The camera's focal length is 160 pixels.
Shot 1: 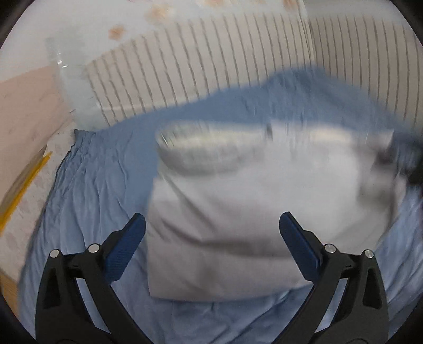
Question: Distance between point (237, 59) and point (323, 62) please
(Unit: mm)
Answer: 727 millimetres

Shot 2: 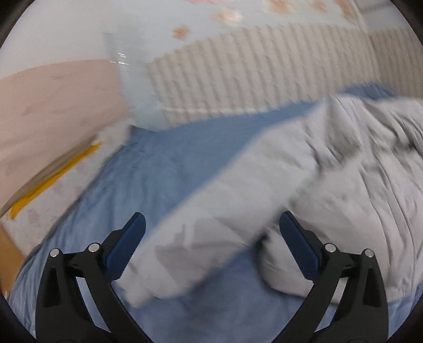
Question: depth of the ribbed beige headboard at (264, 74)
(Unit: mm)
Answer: Maybe 857 millimetres.

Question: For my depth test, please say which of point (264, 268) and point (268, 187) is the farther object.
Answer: The farther one is point (268, 187).

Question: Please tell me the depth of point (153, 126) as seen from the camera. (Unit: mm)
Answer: Close to 1204 millimetres.

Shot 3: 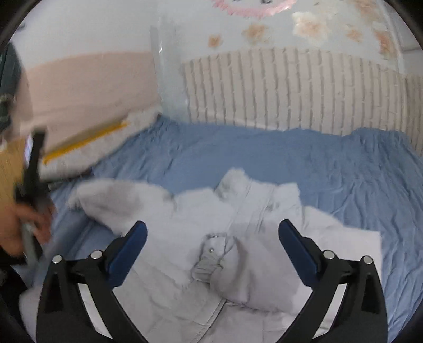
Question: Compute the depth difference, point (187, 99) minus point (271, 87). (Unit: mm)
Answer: 342 millimetres farther.

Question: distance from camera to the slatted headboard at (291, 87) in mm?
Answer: That's 872 millimetres.

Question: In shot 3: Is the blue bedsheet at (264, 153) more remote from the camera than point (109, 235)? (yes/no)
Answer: Yes

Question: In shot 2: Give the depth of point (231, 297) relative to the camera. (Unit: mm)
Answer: Maybe 145 millimetres.

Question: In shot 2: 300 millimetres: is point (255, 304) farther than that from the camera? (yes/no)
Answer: No

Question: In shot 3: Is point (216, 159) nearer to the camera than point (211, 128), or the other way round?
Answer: Point (216, 159) is closer to the camera.

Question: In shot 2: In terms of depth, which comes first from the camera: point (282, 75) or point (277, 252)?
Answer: That's point (277, 252).

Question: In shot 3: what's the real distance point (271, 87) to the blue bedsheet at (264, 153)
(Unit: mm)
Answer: 565 millimetres or so.

